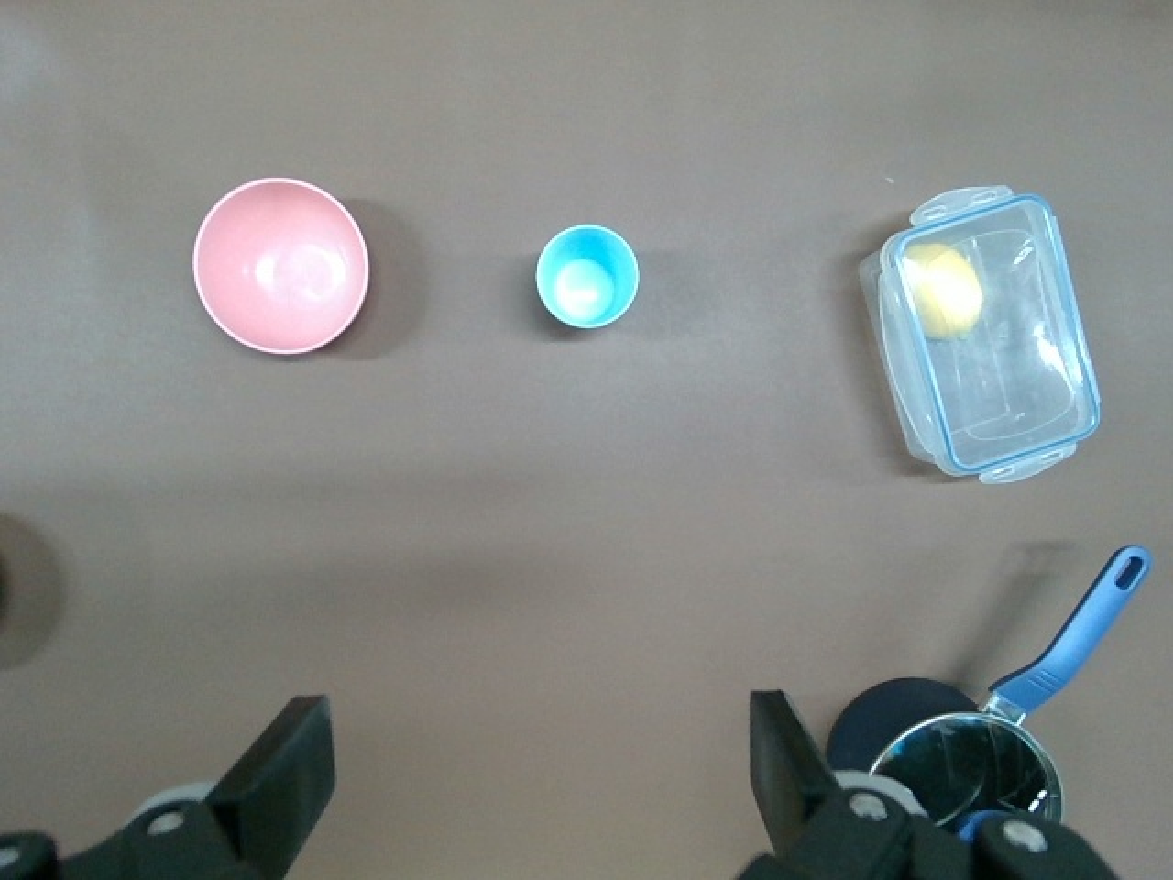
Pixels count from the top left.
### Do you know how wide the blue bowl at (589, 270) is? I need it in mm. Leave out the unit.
83

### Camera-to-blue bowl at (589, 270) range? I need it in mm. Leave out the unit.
601

